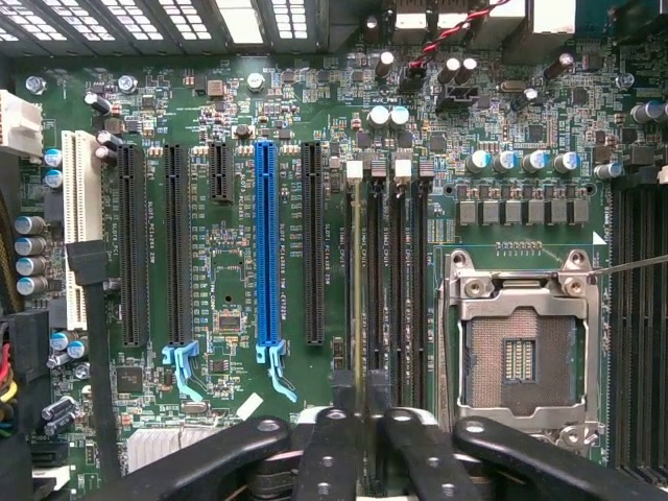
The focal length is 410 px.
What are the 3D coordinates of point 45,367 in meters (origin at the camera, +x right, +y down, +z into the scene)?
(-0.132, 0.051, 0.186)

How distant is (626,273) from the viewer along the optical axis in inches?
7.55

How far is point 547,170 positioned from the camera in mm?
192

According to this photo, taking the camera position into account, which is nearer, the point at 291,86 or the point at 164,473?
the point at 164,473

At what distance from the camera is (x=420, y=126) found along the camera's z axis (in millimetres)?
191

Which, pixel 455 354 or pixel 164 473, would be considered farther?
pixel 455 354

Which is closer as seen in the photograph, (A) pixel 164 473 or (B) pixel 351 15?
(A) pixel 164 473

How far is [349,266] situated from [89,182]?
0.121m

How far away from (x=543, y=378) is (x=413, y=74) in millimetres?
151

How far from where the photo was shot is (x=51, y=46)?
0.179 metres

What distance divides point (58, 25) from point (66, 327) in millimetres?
128

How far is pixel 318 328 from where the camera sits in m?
0.188

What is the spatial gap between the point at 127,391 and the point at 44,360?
39 millimetres

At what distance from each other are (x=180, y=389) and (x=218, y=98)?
138 mm

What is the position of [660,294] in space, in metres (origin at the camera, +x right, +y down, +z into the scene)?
(0.156, 0.019, 0.193)

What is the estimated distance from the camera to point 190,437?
188mm

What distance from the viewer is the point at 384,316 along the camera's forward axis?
19.1 cm

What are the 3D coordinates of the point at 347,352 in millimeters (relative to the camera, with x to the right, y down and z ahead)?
(7, 45, 193)

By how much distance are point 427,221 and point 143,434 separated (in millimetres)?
165

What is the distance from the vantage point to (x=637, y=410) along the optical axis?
7.66 inches

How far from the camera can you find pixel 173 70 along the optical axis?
18.9cm
